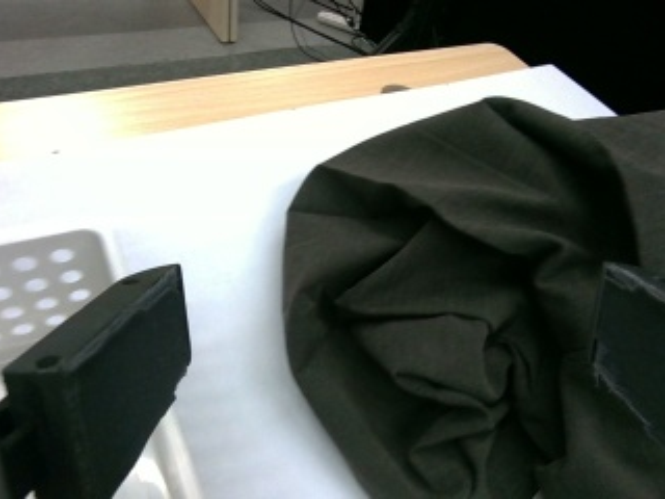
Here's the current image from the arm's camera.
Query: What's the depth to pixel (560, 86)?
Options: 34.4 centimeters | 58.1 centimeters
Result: 58.1 centimeters
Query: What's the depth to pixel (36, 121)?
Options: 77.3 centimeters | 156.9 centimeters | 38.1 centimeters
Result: 38.1 centimeters
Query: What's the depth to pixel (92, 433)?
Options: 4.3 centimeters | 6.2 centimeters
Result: 6.2 centimeters
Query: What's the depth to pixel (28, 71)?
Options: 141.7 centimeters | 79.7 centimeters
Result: 141.7 centimeters
